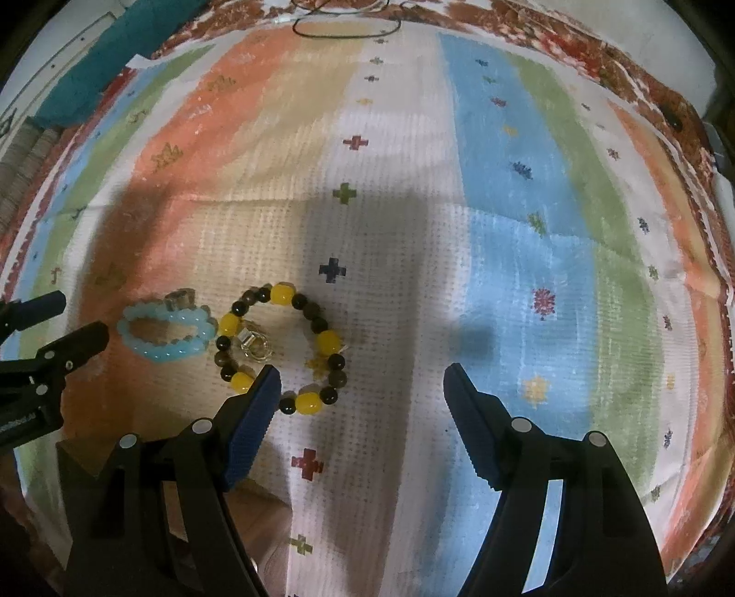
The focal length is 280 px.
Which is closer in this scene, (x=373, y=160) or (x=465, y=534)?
(x=465, y=534)

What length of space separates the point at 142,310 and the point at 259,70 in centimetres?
30.5

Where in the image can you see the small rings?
(255, 345)

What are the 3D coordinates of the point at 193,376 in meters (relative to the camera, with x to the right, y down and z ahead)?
(-0.108, 0.048, 0.148)

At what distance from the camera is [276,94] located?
224 mm

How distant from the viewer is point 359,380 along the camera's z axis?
150 mm

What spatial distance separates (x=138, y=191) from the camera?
0.620 feet

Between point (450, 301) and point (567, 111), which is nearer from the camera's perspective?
point (450, 301)

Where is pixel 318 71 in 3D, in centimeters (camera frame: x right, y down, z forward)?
(-5.4, -25.7, 23.7)

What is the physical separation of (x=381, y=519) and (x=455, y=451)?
0.06m

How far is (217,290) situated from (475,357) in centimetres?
16.4

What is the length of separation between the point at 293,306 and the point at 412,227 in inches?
3.49

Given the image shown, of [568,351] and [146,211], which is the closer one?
[568,351]

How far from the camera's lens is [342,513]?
0.412 feet

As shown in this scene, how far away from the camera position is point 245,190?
18.7cm

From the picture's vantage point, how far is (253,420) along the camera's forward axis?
8.4 cm

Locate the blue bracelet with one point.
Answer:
(166,332)

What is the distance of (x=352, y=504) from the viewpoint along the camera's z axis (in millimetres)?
127

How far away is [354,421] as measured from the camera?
0.14m

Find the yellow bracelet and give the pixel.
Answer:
(280, 348)
